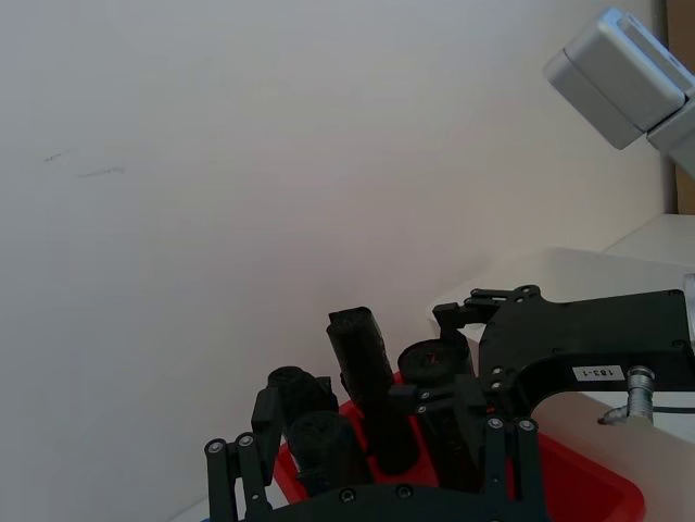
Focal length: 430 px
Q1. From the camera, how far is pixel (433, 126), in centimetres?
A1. Approx. 53.1 centimetres

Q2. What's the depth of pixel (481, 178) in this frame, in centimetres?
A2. Approx. 57.6 centimetres

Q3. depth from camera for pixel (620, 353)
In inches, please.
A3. Approx. 7.4 inches

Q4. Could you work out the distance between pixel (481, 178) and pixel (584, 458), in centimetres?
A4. Approx. 37.3 centimetres

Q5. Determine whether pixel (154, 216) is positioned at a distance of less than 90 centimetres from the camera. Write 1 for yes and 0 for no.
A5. 1

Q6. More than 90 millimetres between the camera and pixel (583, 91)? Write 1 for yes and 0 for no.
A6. 1

